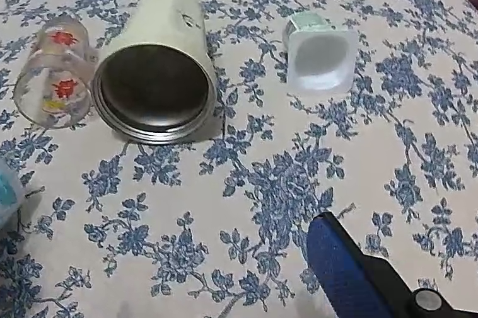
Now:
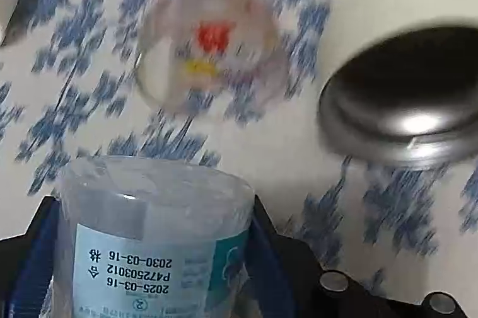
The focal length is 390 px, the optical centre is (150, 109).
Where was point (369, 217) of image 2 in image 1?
[137, 168]
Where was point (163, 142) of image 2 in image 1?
[30, 140]
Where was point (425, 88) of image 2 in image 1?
[173, 99]
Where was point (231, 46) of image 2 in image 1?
[74, 93]
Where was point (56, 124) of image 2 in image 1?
out of view
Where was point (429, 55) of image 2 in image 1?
[172, 80]
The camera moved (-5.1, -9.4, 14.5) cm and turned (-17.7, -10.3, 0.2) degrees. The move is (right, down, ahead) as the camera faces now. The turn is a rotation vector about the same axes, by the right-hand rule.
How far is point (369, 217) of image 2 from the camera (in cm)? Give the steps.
In image 1: (137, 168)
Lens distortion: too large to triangulate
Depth ≈ 14.4 cm
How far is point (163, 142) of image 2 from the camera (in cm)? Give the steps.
In image 1: (30, 140)
Lens distortion: small
Corrected for the turn = (30, 140) rotated by (17.7, 10.3, -0.2) degrees = (102, 19)
Disparity in y = 19 − 142 = -123 px
Pixels from centre = 19 − 109 = -90 px
Depth = (focal length × move down − pixels from centre × move ahead) / disparity = (390 × (-9.4) − (-90) × 14.5) / (-123) = (-3666 − (-1305)) / (-123) = -2361 / (-123) = 19.2 cm
